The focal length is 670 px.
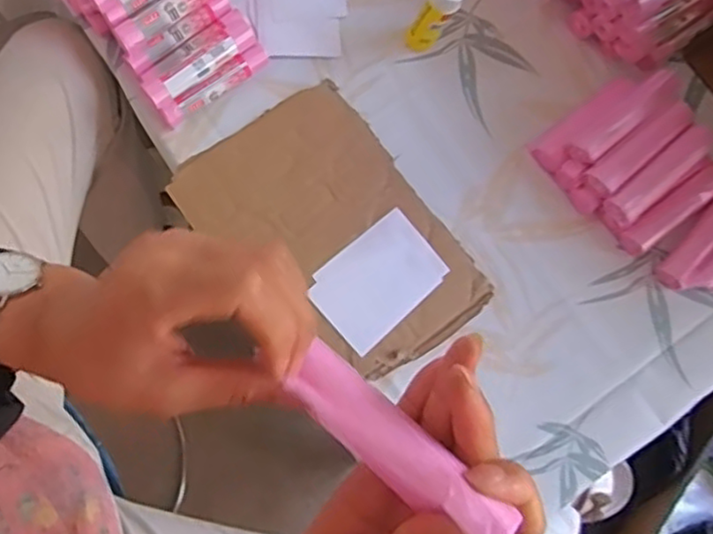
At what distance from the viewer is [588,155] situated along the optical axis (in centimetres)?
67.3

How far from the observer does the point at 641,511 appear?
1.130 metres

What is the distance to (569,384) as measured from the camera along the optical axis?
2.245ft

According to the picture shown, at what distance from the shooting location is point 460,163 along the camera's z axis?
0.697 metres

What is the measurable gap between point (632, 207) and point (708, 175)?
103 mm

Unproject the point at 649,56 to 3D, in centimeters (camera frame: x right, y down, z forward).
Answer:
(28.6, -21.1, 70.6)

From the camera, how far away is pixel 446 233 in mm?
680

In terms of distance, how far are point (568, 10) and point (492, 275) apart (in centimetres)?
30.2

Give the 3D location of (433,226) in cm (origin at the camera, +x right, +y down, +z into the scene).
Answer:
(7.3, -4.2, 67.9)

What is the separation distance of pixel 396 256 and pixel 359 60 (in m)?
0.205

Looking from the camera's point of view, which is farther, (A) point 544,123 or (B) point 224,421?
(B) point 224,421

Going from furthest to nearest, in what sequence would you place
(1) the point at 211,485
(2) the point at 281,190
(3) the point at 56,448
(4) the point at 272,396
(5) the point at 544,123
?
1. (1) the point at 211,485
2. (5) the point at 544,123
3. (2) the point at 281,190
4. (3) the point at 56,448
5. (4) the point at 272,396

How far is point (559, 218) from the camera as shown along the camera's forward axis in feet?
2.310

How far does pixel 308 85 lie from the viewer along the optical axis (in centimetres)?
66.4

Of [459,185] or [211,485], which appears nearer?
[459,185]

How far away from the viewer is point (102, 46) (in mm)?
621

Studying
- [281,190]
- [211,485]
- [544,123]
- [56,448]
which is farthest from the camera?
[211,485]

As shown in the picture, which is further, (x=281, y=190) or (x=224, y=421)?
(x=224, y=421)

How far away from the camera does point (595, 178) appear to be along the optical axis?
26.62 inches

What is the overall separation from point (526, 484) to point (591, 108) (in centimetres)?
50.8

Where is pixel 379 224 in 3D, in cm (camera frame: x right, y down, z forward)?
(1.9, -4.2, 66.3)

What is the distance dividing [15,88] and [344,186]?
0.335 meters

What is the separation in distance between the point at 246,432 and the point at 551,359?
546mm
